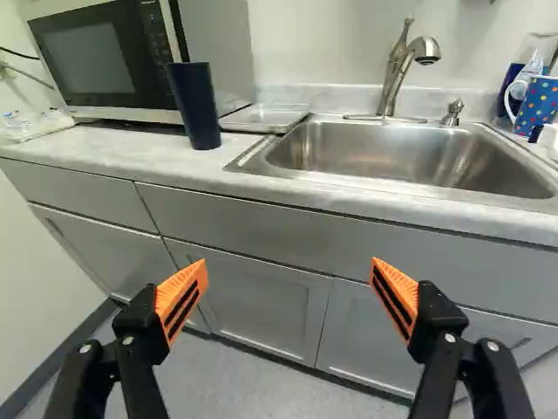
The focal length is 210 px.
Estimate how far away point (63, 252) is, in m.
0.824
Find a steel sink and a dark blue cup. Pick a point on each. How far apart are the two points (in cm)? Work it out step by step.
Steel sink: at (411, 161), depth ≈ 68.7 cm
Dark blue cup: at (194, 105), depth ≈ 43.4 cm
Difference across the image ≈ 60.6 cm
Depth difference = 68.7 − 43.4 = 25.3 cm
Distance = √(difference across the image² + depth difference²) = √(60.6² + 25.3²) = 65.7 cm
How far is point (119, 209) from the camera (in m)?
0.540
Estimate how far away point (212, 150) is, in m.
0.489
